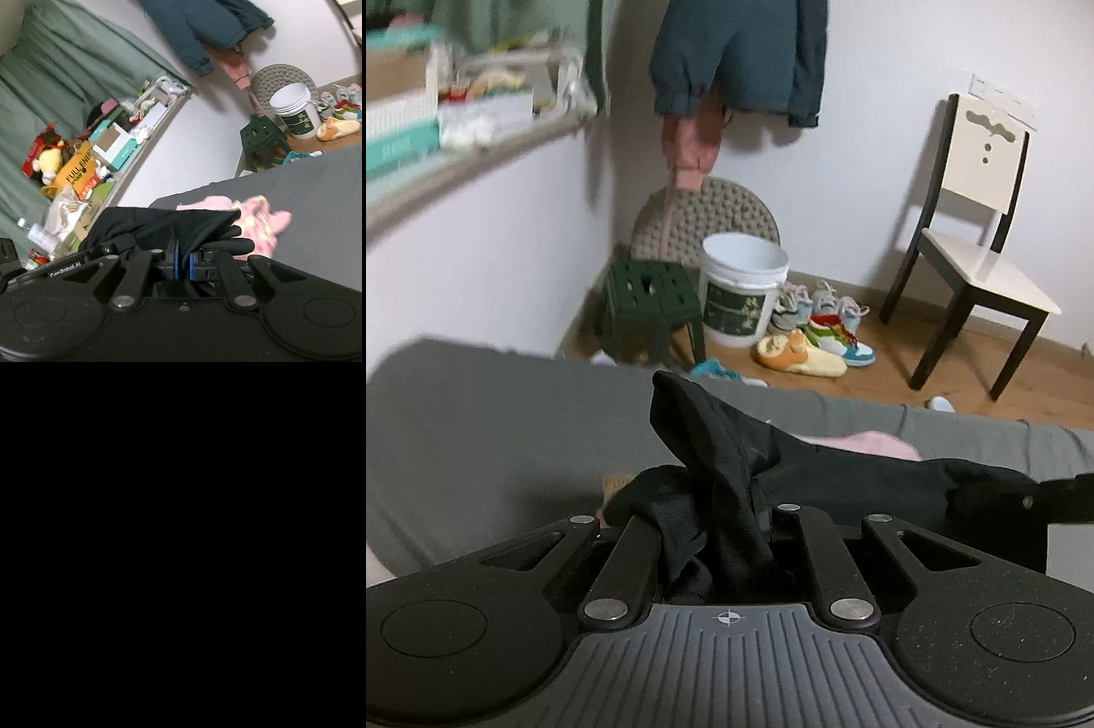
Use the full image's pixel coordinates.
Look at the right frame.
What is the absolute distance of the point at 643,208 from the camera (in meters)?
1.165

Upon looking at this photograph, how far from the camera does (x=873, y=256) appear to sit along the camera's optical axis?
1.312m

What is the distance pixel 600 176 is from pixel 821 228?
2.256 feet

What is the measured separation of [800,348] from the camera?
1.037 m

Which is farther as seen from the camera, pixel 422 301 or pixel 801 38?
pixel 801 38

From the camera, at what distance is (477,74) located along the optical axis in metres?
0.467

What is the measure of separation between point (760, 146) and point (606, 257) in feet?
1.799

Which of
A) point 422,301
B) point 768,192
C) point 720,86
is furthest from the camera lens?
point 768,192

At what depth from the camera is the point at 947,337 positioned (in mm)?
982

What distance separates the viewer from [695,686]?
43mm

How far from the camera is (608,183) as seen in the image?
1.035m

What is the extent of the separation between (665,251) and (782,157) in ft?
1.455

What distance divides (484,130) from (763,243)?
2.647ft

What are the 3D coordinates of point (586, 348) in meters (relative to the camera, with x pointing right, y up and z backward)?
(-0.345, 0.038, -0.969)

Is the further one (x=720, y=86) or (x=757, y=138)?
(x=757, y=138)

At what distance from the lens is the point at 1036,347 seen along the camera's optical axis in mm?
1502

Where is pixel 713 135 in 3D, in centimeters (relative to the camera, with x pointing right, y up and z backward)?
(-3.5, 50.7, -83.4)
